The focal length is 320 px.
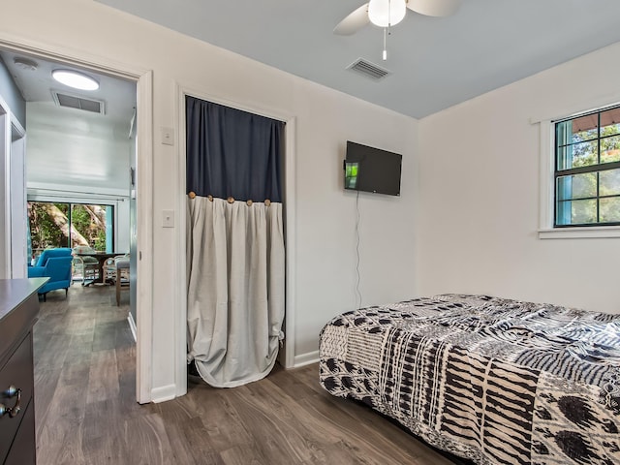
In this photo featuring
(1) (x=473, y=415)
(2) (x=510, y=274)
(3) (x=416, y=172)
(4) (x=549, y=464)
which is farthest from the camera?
(3) (x=416, y=172)

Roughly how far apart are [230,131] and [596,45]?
285cm

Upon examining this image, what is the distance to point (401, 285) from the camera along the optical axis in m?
3.62

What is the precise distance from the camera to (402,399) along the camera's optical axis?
1.65m

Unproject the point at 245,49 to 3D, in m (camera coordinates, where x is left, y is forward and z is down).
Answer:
(0.50, 2.42, -1.40)

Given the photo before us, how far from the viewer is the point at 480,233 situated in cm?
321

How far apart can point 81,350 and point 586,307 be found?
4.49 m

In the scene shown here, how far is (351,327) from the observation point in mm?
1988

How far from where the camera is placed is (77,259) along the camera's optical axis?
7.92m

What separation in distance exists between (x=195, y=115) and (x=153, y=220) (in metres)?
0.83

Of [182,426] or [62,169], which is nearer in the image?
[182,426]

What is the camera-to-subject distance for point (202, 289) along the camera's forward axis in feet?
7.63

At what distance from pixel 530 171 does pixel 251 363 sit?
2.94 m

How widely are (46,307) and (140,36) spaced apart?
4790 millimetres

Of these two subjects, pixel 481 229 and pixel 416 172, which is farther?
pixel 416 172

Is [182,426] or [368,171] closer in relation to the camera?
[182,426]

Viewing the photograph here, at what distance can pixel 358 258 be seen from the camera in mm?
3227

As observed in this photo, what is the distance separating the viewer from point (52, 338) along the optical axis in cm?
341

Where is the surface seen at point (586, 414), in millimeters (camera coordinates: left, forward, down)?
(-945, 1076, 620)

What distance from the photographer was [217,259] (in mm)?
2330

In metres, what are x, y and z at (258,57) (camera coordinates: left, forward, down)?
(0.41, 2.52, -1.40)

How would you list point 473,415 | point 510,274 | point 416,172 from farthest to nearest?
point 416,172 > point 510,274 > point 473,415

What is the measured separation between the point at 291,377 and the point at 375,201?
6.32 feet
